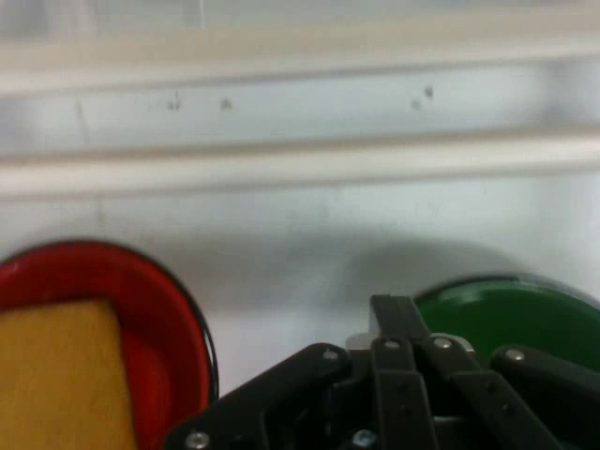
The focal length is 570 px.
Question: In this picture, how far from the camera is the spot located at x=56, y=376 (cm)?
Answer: 28.3

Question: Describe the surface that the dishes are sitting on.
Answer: They are on a pale, whitish surface with a few small dark marks.

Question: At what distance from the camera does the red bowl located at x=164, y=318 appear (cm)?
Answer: 29.7

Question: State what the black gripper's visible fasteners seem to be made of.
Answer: The fasteners look like shiny metal screws.

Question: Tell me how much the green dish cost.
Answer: Can't tell from a photo.

